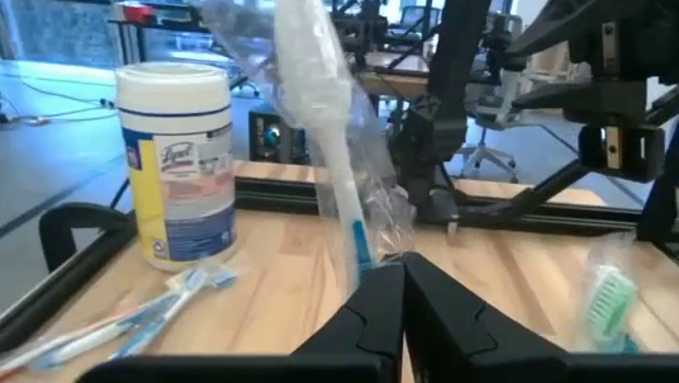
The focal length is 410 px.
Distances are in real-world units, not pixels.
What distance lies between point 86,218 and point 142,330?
7.74 inches

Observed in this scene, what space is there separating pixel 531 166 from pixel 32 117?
426.2cm

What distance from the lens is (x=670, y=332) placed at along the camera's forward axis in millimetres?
407

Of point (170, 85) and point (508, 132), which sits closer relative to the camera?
point (170, 85)

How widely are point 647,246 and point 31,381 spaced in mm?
738

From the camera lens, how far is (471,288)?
464 mm

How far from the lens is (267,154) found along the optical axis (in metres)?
2.467

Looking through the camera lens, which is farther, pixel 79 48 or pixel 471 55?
pixel 79 48

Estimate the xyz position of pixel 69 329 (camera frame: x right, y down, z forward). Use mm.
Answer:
(-246, 125, 386)

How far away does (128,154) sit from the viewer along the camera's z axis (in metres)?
0.423

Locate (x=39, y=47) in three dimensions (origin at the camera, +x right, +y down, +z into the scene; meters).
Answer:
(-3.247, -1.562, 4.670)

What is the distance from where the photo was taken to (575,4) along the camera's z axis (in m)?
0.237

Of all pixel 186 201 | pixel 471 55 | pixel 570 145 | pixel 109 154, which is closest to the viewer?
pixel 186 201

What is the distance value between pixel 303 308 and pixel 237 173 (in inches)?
14.50

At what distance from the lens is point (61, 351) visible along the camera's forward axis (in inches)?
13.76

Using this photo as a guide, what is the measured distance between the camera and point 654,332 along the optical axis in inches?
15.98

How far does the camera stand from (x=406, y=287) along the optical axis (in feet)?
0.282

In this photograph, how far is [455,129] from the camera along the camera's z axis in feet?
1.729

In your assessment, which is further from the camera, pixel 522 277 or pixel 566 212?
pixel 566 212

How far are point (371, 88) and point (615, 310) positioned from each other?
1652 millimetres

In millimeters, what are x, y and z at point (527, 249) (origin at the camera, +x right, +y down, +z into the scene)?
(261, 80, 550)

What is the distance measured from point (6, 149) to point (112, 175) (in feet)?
3.144

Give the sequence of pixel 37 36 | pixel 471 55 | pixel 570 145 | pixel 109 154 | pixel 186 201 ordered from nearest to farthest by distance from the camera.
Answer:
pixel 186 201, pixel 471 55, pixel 109 154, pixel 570 145, pixel 37 36
